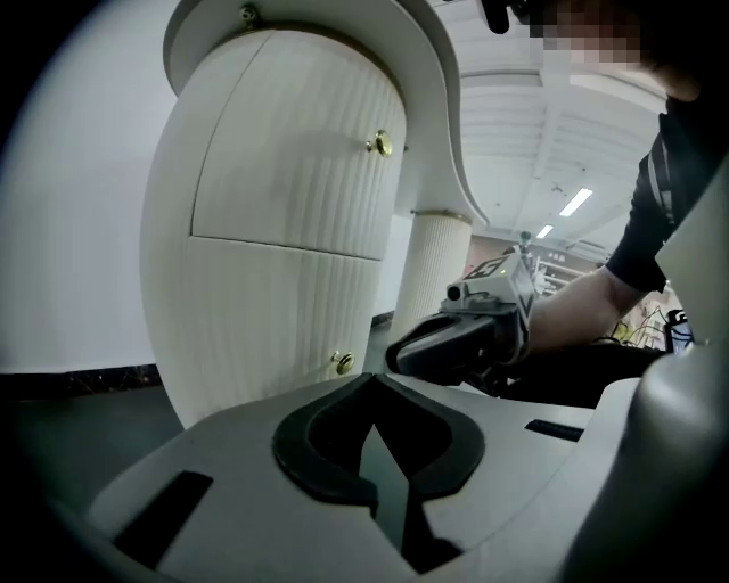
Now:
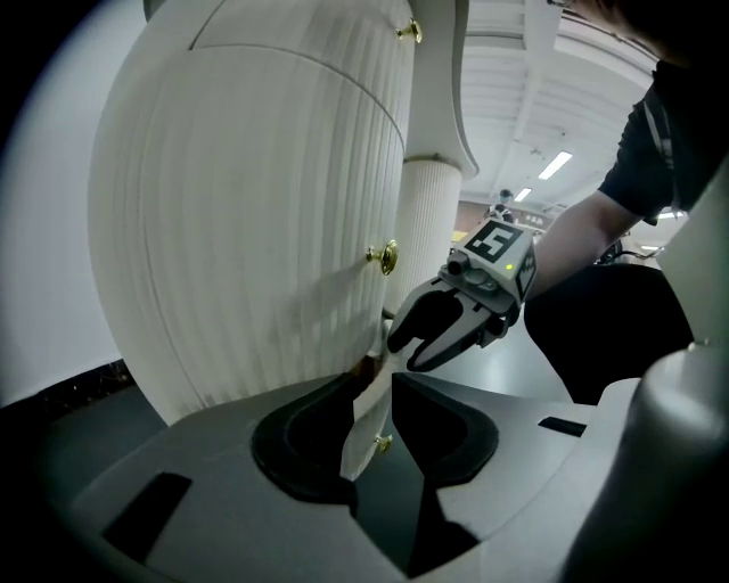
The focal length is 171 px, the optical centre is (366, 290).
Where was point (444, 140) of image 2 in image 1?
[452, 198]
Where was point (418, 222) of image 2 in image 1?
[424, 274]
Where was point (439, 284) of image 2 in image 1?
moved
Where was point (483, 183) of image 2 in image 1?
[505, 220]
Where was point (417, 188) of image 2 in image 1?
[425, 241]
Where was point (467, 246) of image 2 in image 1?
moved
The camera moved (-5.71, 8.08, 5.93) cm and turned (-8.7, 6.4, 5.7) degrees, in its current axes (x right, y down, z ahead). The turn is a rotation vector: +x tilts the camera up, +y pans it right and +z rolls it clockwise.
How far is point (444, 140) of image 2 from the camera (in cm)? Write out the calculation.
In image 1: (452, 198)
Lens distortion: too large to triangulate
Estimated depth ≈ 44.5 cm
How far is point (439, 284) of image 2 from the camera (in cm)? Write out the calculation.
In image 1: it moved, so can't triangulate
Estimated depth ≈ 21.0 cm
